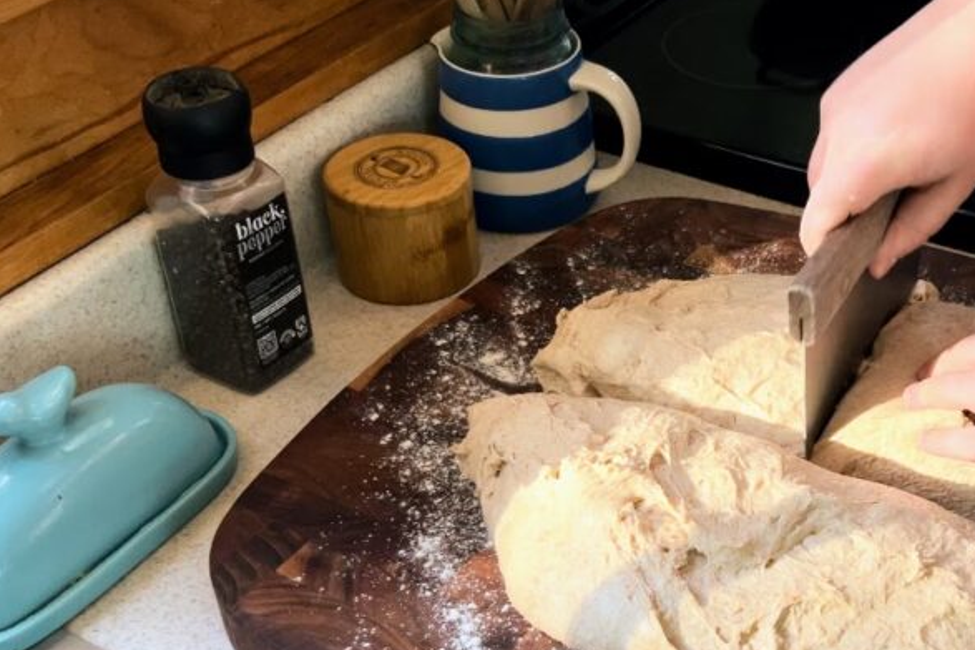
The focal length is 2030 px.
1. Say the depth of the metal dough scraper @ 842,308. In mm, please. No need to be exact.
999 mm
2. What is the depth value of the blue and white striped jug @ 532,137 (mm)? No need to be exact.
1210 mm
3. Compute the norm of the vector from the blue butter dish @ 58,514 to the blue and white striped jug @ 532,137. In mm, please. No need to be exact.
375 mm
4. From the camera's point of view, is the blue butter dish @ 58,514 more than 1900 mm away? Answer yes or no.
no
